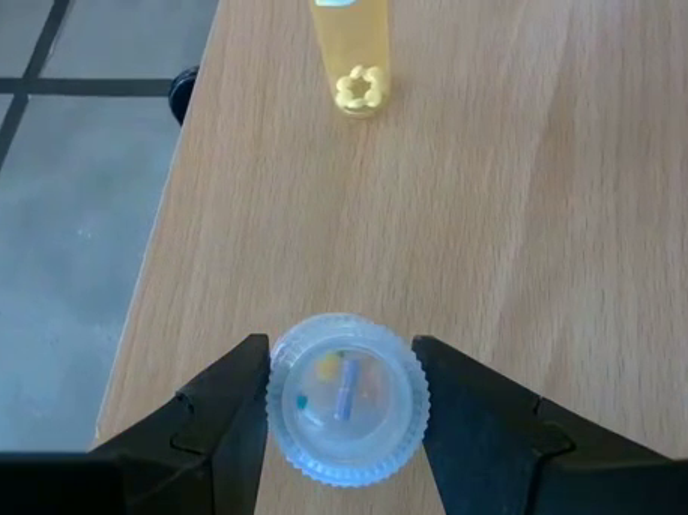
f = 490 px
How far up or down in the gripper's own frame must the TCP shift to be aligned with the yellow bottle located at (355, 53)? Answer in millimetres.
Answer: You'd move 69 millimetres up.
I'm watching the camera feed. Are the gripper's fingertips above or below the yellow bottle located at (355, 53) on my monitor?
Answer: The gripper's fingertips appear below the yellow bottle located at (355, 53) in the photo.
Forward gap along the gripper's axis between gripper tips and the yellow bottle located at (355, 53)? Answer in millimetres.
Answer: 72 millimetres in the pointing direction.
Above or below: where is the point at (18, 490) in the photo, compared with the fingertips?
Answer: In the photo, the point at (18, 490) is below the fingertips.
